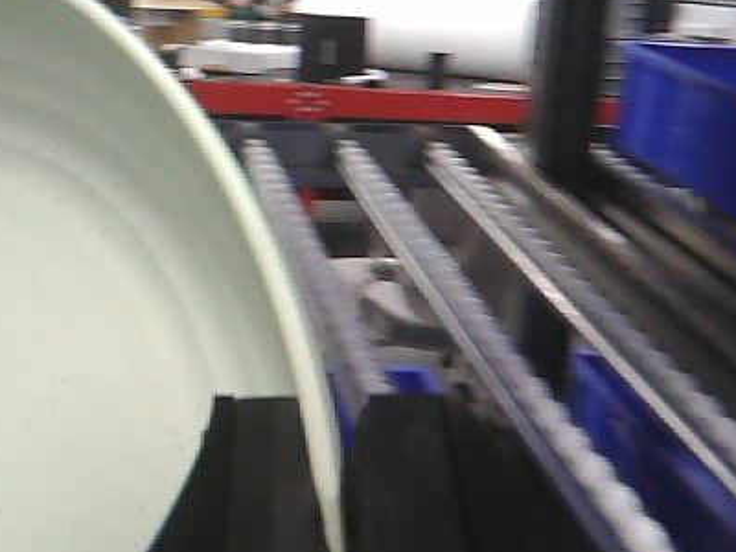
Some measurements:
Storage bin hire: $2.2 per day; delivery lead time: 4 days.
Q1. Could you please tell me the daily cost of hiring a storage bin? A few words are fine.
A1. $2.2 per day

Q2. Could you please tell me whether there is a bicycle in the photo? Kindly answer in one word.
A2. No

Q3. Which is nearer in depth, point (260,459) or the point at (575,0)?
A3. point (260,459)

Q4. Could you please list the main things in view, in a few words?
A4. Pale round dish, black gripper, roller tracks, blue bins, red beam, white roll

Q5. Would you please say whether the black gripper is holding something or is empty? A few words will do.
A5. Holding something by its rim

